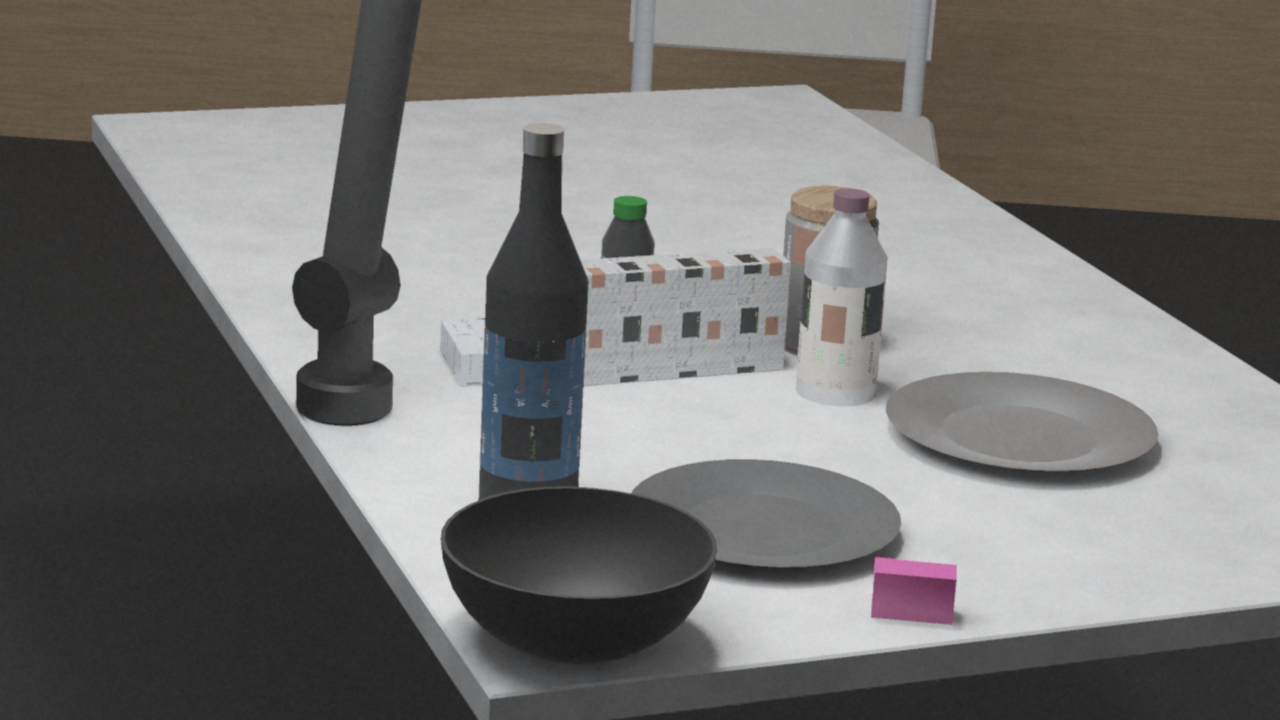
dist the bottle at (842,307) to point (977,396)? -> Around 0.5 ft.
What's the range from the camera to the bottle at (842,307)? -> Around 7.8 ft.
For this image, determine the depth of the plate at (778,510). -> Around 7.2 ft.
Is point (1100,262) further away from the camera than the block at (914,591)? Write 1 for yes and 0 for no. -> 1
Point (1112,634) further away than point (1115,37)? Write 1 for yes and 0 for no. -> 0
Which is nearer in depth, point (534,545) or point (977,396)? -> Point (534,545).
Estimate the distance from the camera to point (355,101). -> Around 7.3 ft.
Tell me how far into the scene point (1159,509) sits, measured from the camera. -> Around 7.3 ft.
